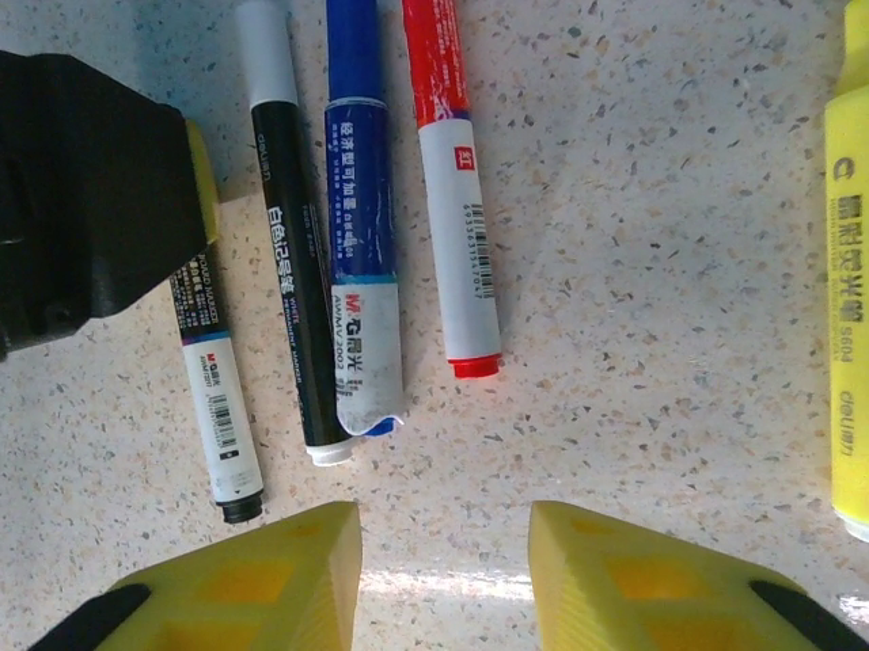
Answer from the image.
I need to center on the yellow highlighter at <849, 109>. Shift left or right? right
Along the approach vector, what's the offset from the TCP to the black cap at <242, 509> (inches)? 2.8in
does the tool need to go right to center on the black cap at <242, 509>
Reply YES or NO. NO
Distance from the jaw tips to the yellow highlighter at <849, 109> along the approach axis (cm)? 5.2cm
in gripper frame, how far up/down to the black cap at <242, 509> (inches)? down: 2.6in
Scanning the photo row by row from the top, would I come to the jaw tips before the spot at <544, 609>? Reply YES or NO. YES
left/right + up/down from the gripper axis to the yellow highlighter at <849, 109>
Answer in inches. right: 3.4in, then up: 2.6in
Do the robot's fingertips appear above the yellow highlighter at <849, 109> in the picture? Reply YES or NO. NO
